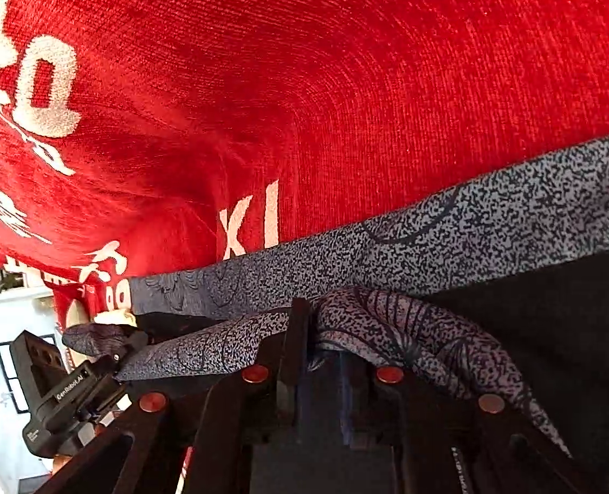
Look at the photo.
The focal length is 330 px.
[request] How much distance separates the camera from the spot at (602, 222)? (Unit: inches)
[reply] 2.6 inches.
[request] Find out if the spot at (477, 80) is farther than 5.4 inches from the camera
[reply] Nope.
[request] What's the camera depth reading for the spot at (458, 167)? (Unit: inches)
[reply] 4.3 inches.
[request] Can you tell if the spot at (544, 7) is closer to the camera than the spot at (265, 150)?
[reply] Yep.
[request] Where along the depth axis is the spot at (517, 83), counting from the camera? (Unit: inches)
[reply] 3.3 inches.
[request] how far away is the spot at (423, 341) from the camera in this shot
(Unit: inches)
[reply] 3.9 inches.
